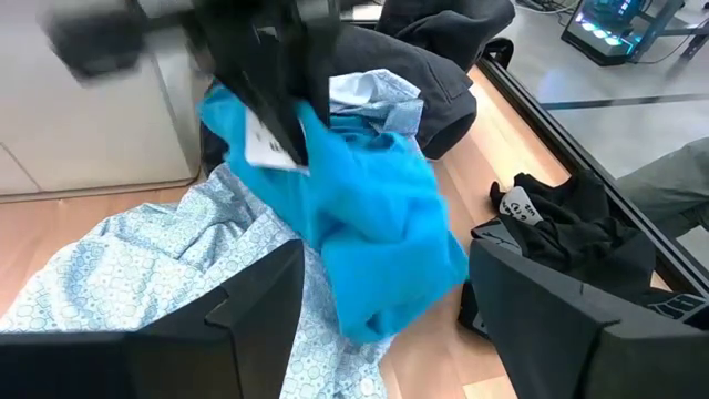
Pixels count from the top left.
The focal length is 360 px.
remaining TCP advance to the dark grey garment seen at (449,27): 14 in
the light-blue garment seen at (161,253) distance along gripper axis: 5 in
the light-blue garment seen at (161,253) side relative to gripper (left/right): left
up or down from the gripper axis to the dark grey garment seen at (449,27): up
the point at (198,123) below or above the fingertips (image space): above
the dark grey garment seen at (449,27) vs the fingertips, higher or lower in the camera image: higher
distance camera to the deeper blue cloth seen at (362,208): 7 in
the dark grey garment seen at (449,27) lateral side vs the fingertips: right
